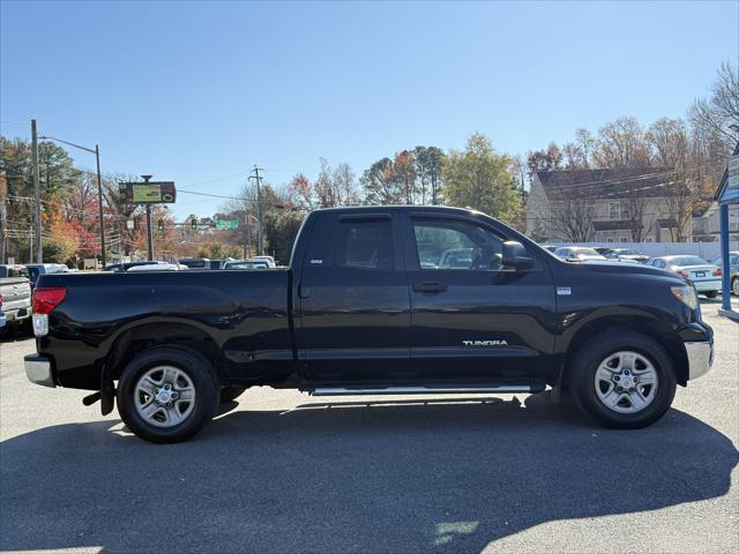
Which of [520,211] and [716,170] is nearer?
[716,170]

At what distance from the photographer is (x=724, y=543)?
332 cm

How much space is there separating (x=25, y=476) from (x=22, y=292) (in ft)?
33.5

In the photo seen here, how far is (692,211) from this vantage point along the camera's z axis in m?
50.5

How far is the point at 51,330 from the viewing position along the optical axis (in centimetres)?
532

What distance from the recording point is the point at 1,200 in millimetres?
53188

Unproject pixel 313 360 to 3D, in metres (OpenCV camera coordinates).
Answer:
(-0.50, 0.75, 5.33)

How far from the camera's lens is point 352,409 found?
636 centimetres

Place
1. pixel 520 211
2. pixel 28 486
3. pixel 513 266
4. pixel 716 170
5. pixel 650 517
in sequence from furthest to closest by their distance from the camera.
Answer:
pixel 520 211
pixel 716 170
pixel 513 266
pixel 28 486
pixel 650 517

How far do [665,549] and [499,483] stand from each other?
1.18 metres

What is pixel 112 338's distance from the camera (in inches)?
209

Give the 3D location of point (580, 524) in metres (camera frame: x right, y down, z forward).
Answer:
(1.25, 1.47, 3.56)

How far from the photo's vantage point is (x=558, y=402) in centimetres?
606

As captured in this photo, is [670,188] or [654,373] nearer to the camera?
[654,373]

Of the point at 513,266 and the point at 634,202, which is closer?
the point at 513,266

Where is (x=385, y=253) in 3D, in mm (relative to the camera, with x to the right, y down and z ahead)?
(142, -215, 5445)

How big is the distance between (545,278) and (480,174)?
153 ft

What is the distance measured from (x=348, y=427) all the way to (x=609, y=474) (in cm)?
239

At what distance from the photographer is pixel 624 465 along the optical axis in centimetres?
448

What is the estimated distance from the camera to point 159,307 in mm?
5285

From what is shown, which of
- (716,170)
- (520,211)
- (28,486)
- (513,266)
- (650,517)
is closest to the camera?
(650,517)

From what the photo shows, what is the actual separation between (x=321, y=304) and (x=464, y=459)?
1.77 metres

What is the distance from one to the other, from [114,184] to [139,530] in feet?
272
